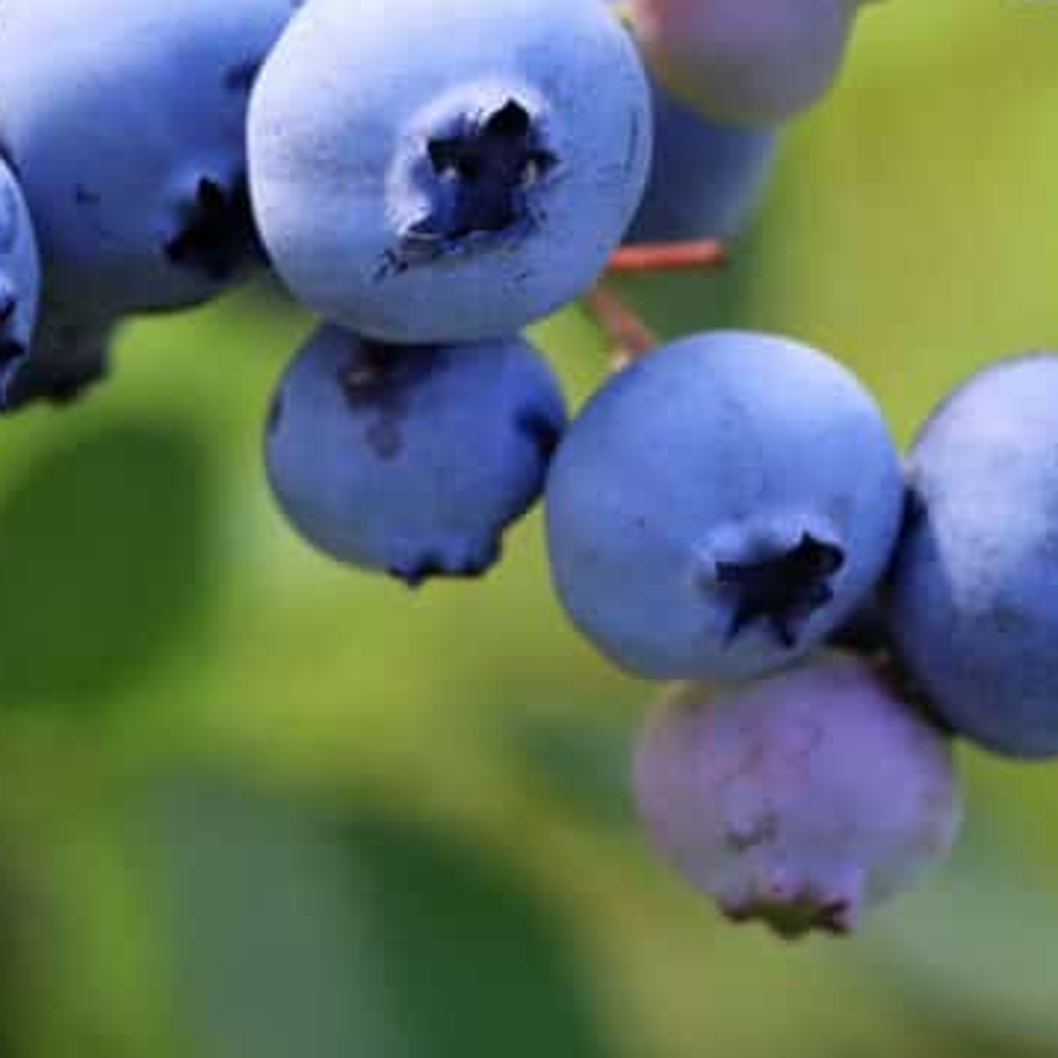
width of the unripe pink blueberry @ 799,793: 1.2 centimeters
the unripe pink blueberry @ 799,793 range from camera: 17.9 centimeters
